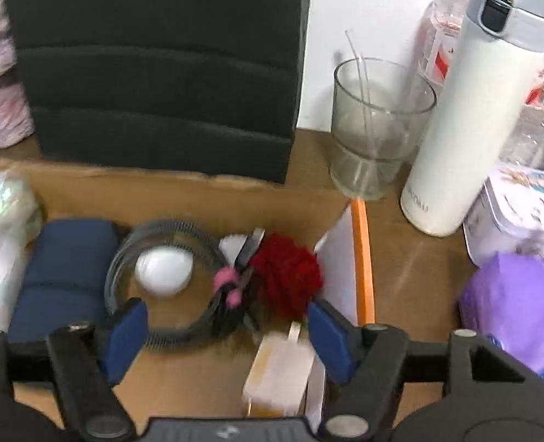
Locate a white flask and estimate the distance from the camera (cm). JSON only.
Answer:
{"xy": [475, 101], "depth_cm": 25.1}

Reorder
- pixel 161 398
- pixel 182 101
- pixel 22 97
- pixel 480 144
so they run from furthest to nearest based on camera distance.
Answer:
1. pixel 22 97
2. pixel 182 101
3. pixel 480 144
4. pixel 161 398

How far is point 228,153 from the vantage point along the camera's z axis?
33.8 cm

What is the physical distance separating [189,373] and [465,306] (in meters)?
0.21

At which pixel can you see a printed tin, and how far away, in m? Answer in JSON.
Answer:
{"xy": [524, 205], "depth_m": 0.293}

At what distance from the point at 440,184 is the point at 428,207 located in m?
0.03

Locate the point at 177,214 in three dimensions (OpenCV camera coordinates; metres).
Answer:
(-0.069, -0.004, 0.295)

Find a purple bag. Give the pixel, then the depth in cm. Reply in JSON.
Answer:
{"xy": [524, 320], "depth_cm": 22.6}

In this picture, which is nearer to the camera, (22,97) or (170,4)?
(170,4)

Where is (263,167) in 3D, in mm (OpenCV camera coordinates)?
(-7, -44, 341)

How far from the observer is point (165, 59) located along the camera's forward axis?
11.12 inches

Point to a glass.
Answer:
[379,128]

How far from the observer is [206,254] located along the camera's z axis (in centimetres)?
28.4

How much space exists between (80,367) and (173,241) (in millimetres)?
220

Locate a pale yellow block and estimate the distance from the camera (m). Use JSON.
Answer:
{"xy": [278, 374], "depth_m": 0.220}

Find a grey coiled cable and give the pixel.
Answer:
(130, 254)

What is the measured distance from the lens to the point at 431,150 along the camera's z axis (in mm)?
308

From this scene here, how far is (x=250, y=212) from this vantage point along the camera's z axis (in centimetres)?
28.8

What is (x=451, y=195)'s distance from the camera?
31.2 centimetres

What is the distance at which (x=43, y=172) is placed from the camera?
0.28 metres

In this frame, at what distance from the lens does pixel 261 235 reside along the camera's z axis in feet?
0.94

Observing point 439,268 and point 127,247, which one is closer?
point 127,247

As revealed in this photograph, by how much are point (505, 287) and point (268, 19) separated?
0.24m
